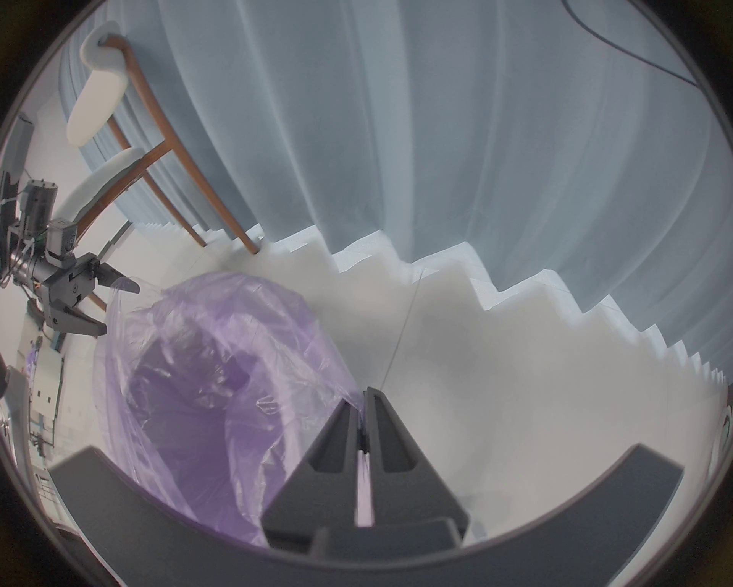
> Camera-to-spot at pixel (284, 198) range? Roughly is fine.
The spot at pixel (284, 198) sits 44 cm from the camera.
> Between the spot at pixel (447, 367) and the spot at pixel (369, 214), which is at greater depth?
Between the spot at pixel (369, 214) and the spot at pixel (447, 367), the one that lies farther from the camera is the spot at pixel (369, 214).
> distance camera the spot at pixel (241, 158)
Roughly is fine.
The camera sees the spot at pixel (241, 158) at a depth of 33 cm.
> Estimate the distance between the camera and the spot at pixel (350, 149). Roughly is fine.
The z-distance from the camera to the spot at pixel (350, 149) is 29 cm.
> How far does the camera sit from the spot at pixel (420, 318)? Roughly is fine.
Along the camera's viewing axis, the spot at pixel (420, 318) is 37 cm out.
